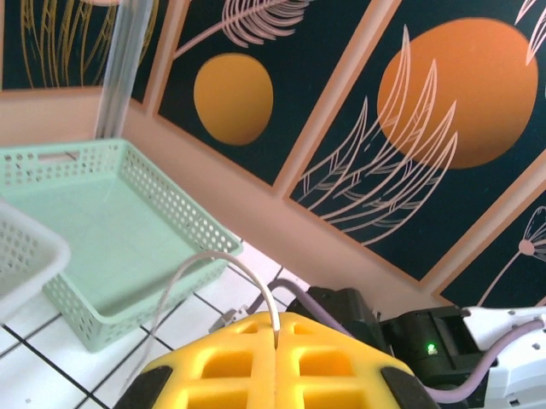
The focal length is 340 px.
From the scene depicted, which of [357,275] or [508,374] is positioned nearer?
[508,374]

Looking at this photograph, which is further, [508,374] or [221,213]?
[221,213]

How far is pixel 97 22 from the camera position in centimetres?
62.8

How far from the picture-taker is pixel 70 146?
56.4cm

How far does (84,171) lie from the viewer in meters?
0.61

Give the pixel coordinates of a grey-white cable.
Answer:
(268, 298)

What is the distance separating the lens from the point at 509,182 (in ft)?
1.79

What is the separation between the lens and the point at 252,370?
0.212 ft

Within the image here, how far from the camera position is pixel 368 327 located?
0.26 m

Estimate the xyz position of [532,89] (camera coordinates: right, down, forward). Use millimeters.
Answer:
(387, -174, 495)

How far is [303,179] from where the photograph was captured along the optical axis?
0.68 m

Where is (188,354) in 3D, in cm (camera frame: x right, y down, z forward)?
(-1.7, 3.0, 6.9)

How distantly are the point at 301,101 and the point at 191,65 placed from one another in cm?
24.2

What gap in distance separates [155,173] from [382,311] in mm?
539

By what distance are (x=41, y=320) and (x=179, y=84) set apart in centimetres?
50.3

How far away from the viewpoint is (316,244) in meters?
0.71

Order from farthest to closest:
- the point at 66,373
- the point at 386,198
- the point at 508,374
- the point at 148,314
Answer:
the point at 386,198 > the point at 148,314 > the point at 66,373 > the point at 508,374

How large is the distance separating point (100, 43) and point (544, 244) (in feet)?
2.92
